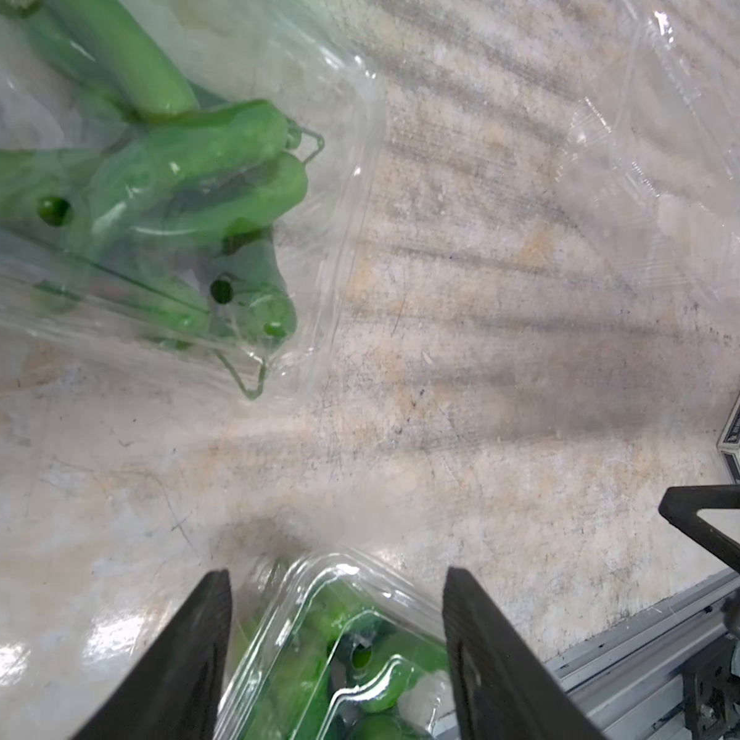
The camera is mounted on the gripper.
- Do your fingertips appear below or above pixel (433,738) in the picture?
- The fingertips appear above pixel (433,738) in the picture.
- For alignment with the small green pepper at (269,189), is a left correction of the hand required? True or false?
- True.
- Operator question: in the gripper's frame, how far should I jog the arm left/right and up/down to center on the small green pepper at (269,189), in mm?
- You'd move 28 mm to the left and 71 mm up.
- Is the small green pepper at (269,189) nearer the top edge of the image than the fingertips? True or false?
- True.
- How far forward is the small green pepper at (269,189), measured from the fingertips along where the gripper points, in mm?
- Still 110 mm.
